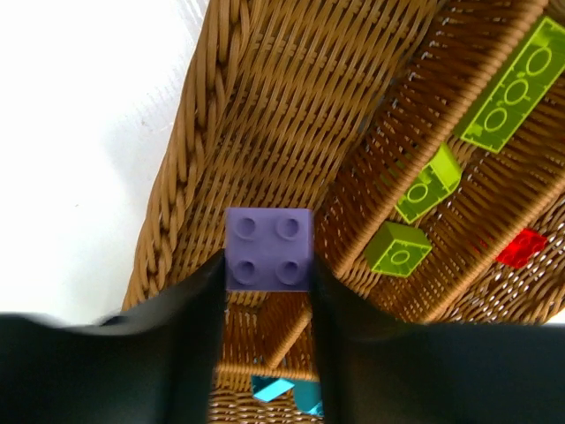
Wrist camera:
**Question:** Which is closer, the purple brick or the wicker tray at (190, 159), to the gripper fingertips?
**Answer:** purple brick

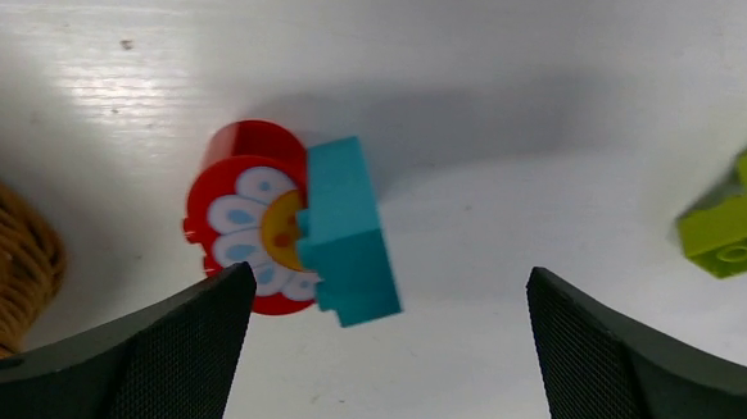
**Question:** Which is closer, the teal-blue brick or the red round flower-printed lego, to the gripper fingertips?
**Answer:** teal-blue brick

